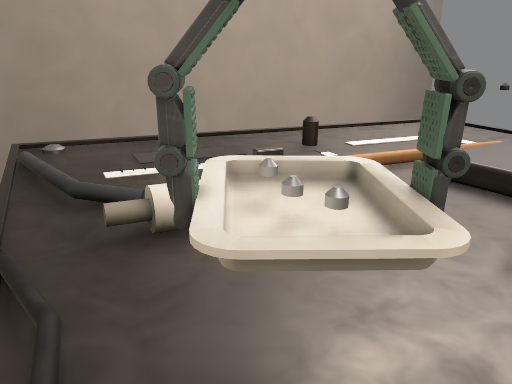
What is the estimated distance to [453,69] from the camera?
8.57 inches

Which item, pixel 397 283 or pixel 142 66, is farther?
pixel 142 66

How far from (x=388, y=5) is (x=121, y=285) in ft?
11.478

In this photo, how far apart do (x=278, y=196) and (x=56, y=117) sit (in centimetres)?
262.7

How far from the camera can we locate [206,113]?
9.748ft

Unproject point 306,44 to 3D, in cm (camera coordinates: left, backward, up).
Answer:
(-36.1, -314.5, 105.5)

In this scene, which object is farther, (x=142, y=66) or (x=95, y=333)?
(x=142, y=66)

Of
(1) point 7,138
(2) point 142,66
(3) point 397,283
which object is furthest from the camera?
(2) point 142,66

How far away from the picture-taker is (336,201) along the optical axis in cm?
21.8

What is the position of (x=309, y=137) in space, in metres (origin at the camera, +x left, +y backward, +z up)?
(-0.122, -1.000, 0.124)

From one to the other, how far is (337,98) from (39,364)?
3323mm

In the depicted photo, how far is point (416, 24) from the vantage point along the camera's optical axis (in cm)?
21.3

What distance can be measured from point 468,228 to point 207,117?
2572 mm

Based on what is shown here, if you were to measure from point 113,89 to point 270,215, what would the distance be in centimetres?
265.6

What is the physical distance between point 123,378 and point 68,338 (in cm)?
6.6

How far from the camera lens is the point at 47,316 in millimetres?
300

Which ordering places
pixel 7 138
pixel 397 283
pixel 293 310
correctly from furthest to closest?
1. pixel 7 138
2. pixel 397 283
3. pixel 293 310

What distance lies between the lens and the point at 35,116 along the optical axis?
8.327 feet

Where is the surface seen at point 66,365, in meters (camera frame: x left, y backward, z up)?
(0.127, -0.294, -0.116)

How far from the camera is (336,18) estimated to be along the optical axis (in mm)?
3188

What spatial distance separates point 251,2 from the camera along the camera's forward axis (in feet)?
9.480

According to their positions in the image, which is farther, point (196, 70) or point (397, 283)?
point (196, 70)

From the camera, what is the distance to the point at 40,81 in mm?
2499
